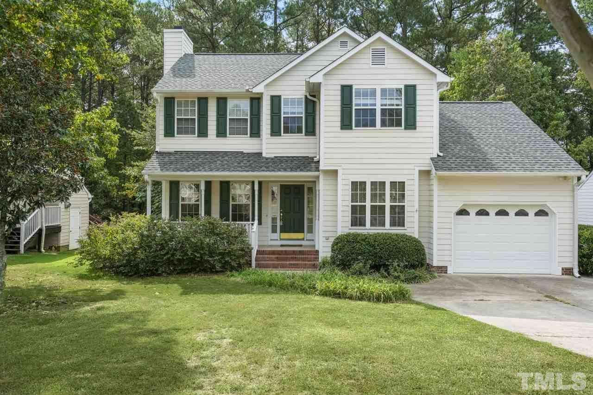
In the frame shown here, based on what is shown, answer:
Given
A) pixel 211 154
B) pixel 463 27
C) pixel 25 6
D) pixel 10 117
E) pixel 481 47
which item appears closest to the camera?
pixel 10 117

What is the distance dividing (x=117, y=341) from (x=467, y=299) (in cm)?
701

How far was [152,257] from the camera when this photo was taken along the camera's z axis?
11.1m

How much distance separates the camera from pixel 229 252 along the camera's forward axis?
11.5 m

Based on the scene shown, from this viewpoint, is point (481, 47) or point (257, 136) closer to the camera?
point (257, 136)

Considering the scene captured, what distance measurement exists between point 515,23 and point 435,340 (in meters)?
29.4

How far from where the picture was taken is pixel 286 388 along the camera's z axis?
418 centimetres

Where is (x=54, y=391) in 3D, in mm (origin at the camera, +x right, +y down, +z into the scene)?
(-2497, 2003, 4074)

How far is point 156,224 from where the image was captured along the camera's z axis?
37.8 feet

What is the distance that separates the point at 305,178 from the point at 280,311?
6733mm

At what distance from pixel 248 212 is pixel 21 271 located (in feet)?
23.6

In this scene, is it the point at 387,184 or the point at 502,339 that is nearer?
the point at 502,339

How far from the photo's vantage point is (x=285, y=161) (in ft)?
44.4

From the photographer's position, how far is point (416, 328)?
6.25m

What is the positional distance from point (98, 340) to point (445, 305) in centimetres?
633

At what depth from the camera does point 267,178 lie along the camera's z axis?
13227 mm

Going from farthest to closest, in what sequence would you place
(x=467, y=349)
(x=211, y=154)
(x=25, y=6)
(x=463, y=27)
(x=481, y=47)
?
(x=463, y=27)
(x=481, y=47)
(x=211, y=154)
(x=25, y=6)
(x=467, y=349)

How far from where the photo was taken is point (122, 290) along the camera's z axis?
30.3ft

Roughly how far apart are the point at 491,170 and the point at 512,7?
2239cm

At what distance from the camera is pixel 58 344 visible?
545cm

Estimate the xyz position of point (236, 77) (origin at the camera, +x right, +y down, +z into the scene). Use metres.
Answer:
(-2.29, -4.61, 15.05)

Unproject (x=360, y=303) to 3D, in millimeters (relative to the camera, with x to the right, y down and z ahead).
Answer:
(1301, 2172, 8055)
